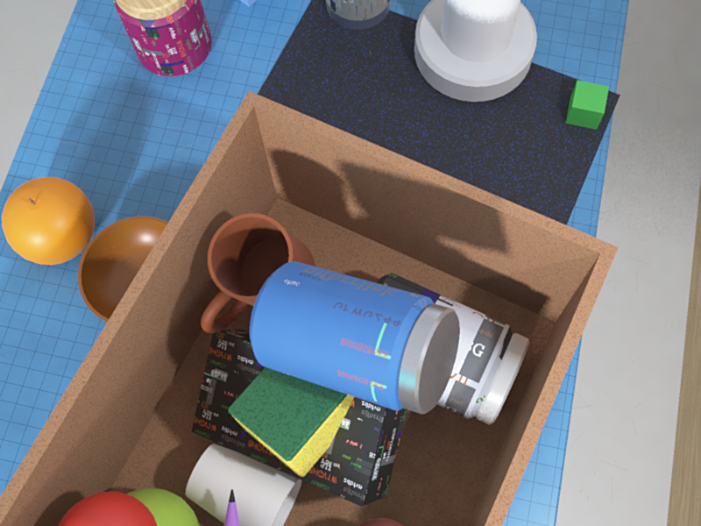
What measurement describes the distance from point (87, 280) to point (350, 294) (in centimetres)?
31.0

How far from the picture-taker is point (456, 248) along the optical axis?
28.89 inches

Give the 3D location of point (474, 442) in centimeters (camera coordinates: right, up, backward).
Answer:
(10.5, -15.2, -74.1)

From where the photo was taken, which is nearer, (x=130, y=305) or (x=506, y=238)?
(x=130, y=305)

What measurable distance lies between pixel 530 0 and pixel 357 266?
0.344 m

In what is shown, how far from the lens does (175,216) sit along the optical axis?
0.639 meters

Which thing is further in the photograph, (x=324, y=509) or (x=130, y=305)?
(x=324, y=509)

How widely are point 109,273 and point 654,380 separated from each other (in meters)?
0.964

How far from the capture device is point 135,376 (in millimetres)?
679

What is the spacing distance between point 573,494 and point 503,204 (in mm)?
864

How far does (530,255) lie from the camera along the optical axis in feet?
2.222

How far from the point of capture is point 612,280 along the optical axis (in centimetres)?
148.4

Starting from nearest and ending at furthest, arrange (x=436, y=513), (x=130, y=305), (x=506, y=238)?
(x=130, y=305), (x=506, y=238), (x=436, y=513)

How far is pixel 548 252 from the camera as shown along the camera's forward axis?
657 mm

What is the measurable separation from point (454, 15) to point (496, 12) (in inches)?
1.64

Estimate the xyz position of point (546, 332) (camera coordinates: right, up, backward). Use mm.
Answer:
(173, -62, -773)

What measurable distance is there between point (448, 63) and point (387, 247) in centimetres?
18.9

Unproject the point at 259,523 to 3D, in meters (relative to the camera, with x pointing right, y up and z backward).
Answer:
(-0.069, -0.198, -0.664)

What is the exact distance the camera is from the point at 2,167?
5.233ft

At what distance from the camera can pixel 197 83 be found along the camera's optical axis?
34.63 inches

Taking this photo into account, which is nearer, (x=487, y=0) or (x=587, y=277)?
(x=587, y=277)

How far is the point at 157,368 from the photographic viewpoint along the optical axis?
71.7cm

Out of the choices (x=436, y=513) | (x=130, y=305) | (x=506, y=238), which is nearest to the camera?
(x=130, y=305)
